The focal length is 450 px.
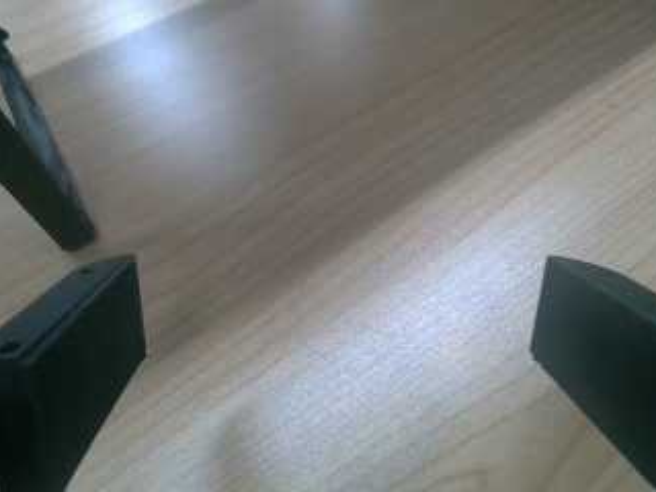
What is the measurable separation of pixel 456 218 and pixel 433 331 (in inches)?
1.77

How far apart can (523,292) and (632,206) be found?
2.09 inches

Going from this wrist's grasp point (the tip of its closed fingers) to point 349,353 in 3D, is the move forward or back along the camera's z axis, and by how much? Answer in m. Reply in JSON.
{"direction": "forward", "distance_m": 0.019}

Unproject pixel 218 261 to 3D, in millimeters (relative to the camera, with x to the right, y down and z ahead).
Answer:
(-39, 5, 157)

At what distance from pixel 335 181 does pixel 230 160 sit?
0.157 ft

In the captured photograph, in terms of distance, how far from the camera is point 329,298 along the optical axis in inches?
5.67

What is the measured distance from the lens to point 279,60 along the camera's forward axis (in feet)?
0.77

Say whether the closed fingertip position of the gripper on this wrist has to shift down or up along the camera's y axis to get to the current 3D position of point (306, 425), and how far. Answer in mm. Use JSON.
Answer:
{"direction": "down", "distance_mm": 42}

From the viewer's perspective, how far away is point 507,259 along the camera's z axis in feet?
0.48

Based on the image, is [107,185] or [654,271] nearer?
[654,271]

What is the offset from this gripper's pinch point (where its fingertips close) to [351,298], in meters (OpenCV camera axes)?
(0.005, 0.010, 0.030)

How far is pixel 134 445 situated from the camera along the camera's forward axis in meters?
0.12

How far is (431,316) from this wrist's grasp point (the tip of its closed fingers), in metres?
0.04

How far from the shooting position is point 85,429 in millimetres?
71

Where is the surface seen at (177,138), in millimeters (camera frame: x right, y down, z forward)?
(-70, -50, 202)

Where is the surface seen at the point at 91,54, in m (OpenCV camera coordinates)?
(-0.146, -0.118, 0.261)

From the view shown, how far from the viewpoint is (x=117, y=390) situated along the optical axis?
83 millimetres

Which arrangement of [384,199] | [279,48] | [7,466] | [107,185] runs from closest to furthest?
1. [7,466]
2. [384,199]
3. [107,185]
4. [279,48]

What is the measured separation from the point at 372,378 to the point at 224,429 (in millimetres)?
44

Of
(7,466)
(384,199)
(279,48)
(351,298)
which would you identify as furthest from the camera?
(279,48)

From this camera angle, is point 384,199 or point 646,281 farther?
point 384,199

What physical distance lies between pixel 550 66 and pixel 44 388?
0.743ft

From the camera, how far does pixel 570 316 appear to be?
81mm

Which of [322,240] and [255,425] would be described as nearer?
[255,425]

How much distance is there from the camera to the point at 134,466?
0.384 ft

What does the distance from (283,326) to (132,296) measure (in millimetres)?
58

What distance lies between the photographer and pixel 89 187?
0.19 meters
